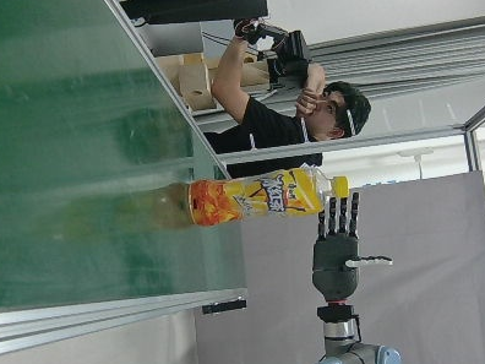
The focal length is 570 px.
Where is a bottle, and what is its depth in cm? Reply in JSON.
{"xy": [225, 205], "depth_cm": 79.7}
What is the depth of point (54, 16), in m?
0.35
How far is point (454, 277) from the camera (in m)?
1.67
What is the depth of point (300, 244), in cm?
171.0
